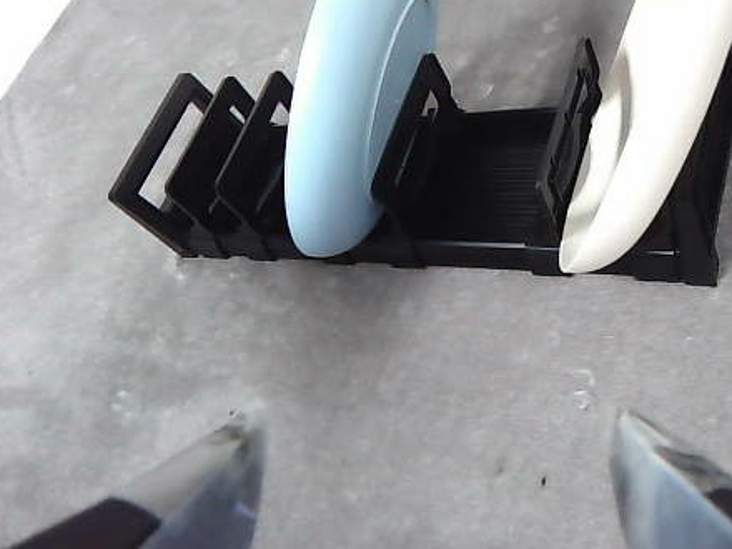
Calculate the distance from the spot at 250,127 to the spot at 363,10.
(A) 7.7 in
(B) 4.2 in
(A) 7.7 in
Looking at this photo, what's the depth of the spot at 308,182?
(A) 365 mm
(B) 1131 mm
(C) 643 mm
(A) 365 mm
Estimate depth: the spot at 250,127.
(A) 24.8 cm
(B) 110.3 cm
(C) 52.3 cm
(C) 52.3 cm
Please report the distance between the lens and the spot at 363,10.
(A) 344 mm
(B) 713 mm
(A) 344 mm
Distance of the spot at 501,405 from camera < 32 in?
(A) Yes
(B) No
(A) Yes
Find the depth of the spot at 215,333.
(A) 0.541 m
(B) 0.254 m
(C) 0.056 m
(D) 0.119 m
(A) 0.541 m
